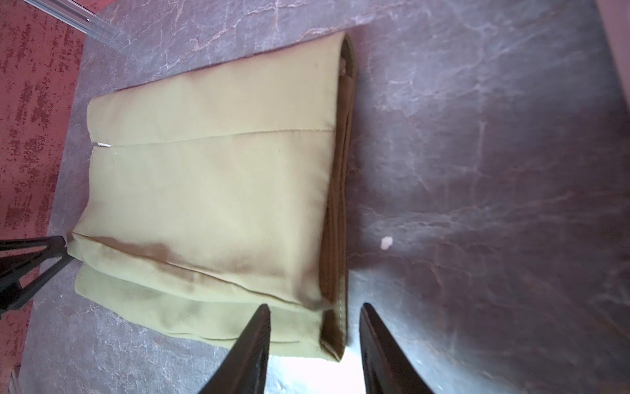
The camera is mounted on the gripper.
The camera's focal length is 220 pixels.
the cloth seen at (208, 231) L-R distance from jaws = left 7 cm
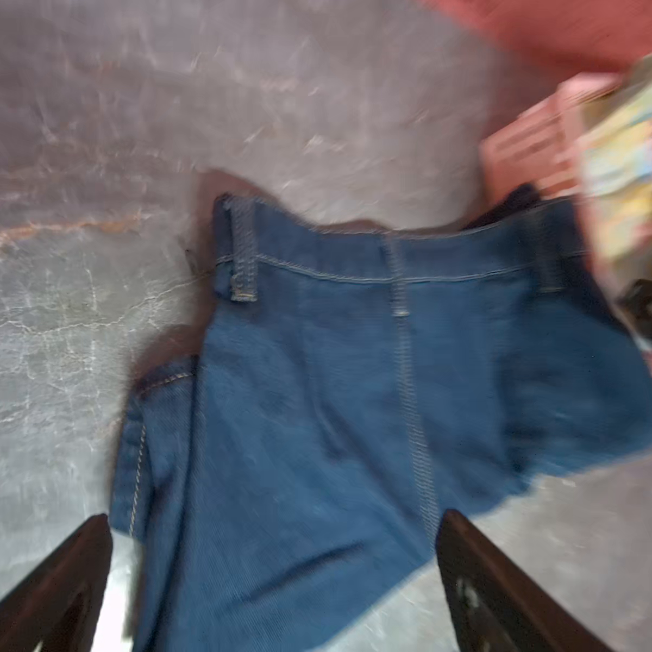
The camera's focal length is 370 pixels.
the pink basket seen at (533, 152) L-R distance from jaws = right 23 cm
